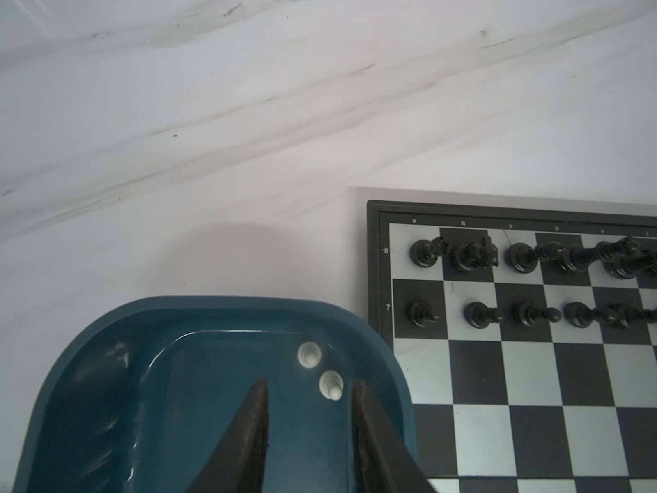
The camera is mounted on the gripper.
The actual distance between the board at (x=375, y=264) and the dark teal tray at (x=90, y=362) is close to 6 inches.
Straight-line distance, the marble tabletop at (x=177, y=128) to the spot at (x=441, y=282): 9 inches.
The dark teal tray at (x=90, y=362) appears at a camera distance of 5 inches.
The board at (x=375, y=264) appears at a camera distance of 7 inches.
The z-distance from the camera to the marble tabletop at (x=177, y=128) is 8 inches.
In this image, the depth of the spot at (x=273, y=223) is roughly 8 inches.
